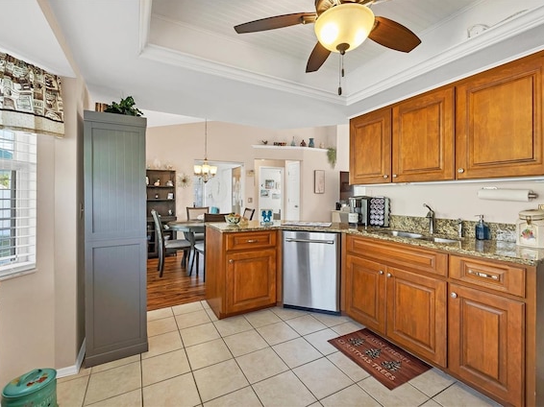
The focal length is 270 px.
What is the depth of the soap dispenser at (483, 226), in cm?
211.7
